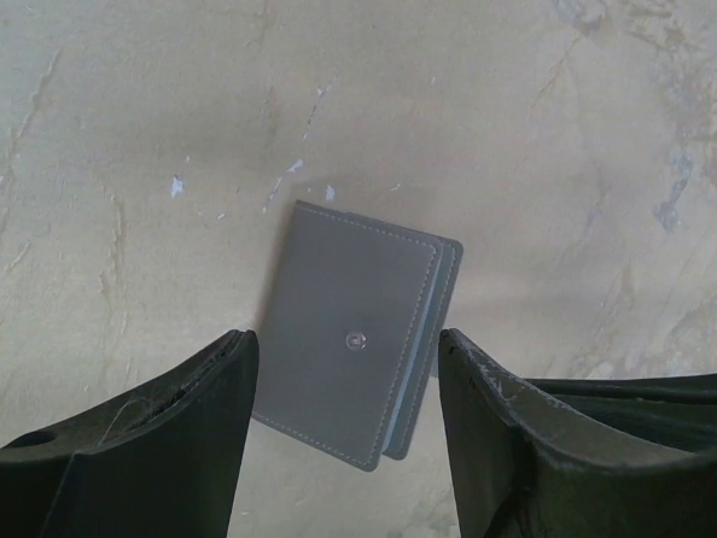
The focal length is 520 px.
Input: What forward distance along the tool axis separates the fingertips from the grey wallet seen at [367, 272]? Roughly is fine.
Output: 7 cm.
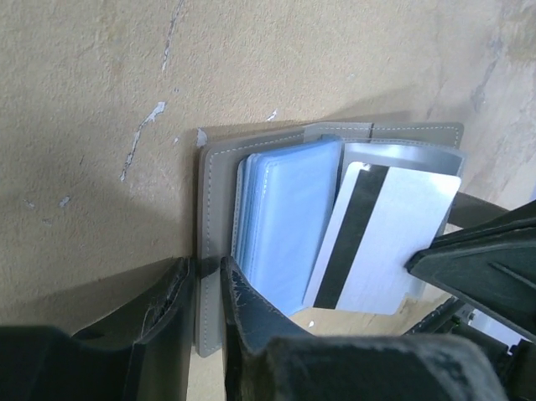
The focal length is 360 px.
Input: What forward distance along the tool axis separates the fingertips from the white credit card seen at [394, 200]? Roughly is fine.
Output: 4 cm.
